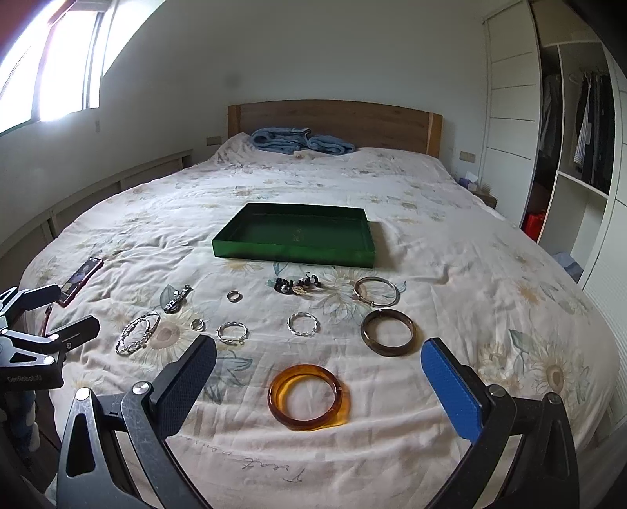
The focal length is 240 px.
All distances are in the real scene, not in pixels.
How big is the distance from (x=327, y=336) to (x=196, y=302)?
201 mm

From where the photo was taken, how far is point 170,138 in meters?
1.642

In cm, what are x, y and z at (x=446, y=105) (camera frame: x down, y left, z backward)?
(-140.9, -111.5, -153.7)

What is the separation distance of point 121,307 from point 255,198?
54.5cm

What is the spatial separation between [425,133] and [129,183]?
93.52 inches

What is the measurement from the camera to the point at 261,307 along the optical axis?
12.85 inches

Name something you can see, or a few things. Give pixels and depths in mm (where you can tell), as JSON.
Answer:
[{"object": "thin silver bangle", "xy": [377, 291]}, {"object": "dark brown bangle", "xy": [387, 332]}, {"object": "blue towel", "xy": [301, 142], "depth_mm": 1559}, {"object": "bed", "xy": [470, 250], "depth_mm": 495}, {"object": "green tray", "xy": [294, 255], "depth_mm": 421}, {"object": "amber bangle", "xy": [309, 397]}]

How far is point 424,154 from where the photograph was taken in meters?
1.759

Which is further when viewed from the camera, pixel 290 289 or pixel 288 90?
pixel 288 90

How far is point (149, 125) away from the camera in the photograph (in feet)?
4.381

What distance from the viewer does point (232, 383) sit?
9.00 inches

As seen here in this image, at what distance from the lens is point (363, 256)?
1.358ft

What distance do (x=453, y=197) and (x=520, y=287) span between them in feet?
2.240

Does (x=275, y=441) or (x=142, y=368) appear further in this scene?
(x=142, y=368)

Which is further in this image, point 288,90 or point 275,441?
point 288,90

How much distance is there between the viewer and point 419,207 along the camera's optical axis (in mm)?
734

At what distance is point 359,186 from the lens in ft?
3.076

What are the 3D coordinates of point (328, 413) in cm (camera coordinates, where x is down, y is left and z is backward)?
(14.3, -1.0, -20.5)
